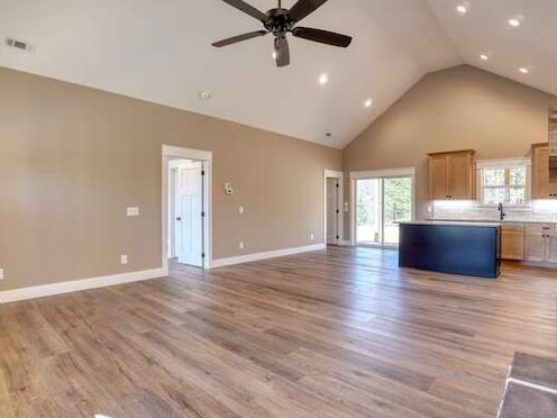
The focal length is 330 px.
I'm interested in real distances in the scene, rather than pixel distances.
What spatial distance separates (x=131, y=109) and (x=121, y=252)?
231 centimetres

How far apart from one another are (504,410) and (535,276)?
4604 millimetres

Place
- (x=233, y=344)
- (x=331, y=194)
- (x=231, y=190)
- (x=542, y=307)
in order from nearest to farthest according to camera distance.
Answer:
(x=233, y=344) → (x=542, y=307) → (x=231, y=190) → (x=331, y=194)

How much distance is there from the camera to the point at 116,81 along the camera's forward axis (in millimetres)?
5045

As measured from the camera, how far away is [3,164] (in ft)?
14.0

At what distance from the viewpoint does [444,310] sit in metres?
3.81

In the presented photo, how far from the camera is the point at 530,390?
2.17 m

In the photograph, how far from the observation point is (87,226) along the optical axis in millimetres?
4988

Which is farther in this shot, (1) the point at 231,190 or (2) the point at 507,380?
(1) the point at 231,190

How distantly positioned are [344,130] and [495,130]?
3596mm

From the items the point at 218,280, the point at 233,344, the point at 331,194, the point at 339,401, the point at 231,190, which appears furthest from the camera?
the point at 331,194

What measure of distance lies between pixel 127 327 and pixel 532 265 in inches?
288

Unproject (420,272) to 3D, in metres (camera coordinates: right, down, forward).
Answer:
(2.53, 1.13, 5.84)

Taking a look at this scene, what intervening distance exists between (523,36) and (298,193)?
5331mm

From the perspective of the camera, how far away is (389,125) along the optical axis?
357 inches

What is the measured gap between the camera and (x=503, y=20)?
459cm

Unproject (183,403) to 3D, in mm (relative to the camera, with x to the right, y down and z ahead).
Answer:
(-600, 1235, 2117)

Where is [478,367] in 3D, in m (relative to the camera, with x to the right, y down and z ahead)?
(1.53, 1.22, 2.50)

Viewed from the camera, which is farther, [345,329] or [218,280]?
[218,280]

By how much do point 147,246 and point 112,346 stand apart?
2.88 metres

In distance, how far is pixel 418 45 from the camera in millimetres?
6918

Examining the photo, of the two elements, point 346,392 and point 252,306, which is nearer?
point 346,392

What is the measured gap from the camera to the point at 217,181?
263 inches
